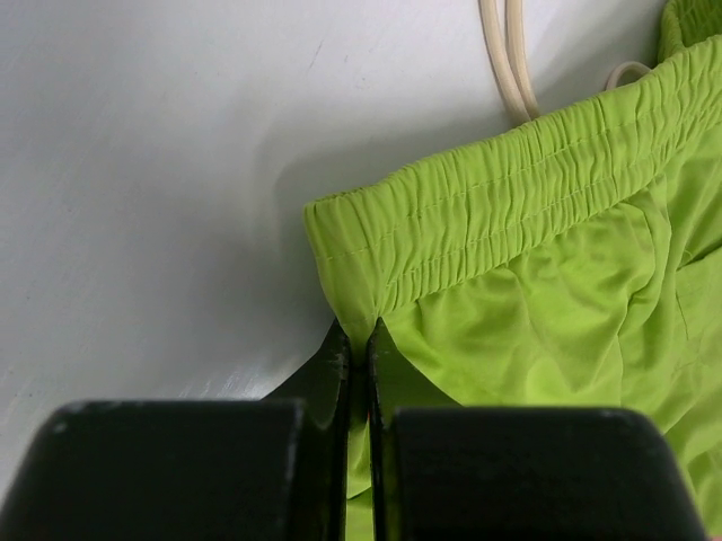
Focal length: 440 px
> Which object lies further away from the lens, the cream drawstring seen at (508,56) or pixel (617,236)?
Pixel (617,236).
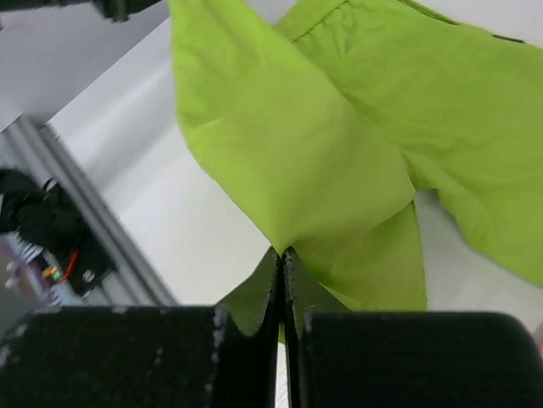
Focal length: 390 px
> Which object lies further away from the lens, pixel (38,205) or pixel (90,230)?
Pixel (90,230).
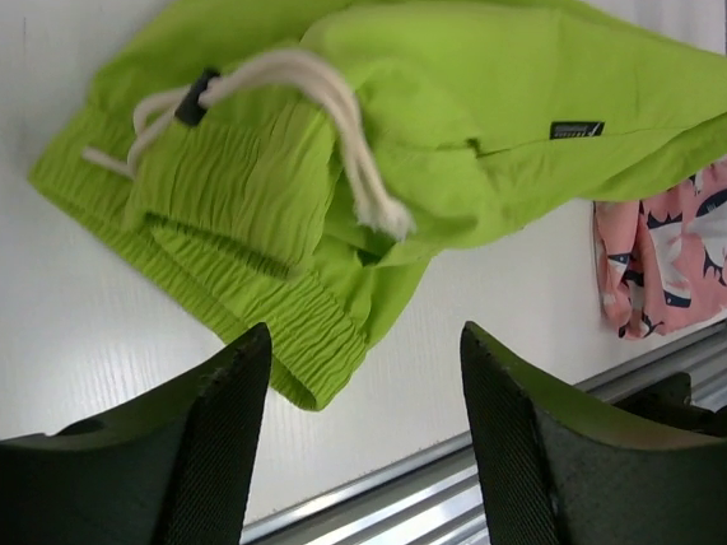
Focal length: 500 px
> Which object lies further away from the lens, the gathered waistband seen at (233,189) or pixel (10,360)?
Pixel (10,360).
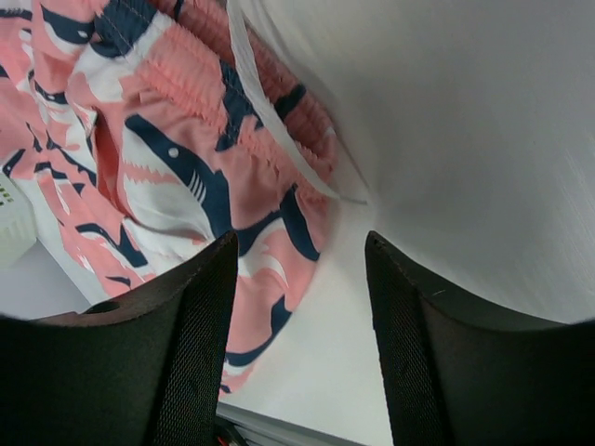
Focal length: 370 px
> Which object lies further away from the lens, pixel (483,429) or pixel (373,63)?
Pixel (373,63).
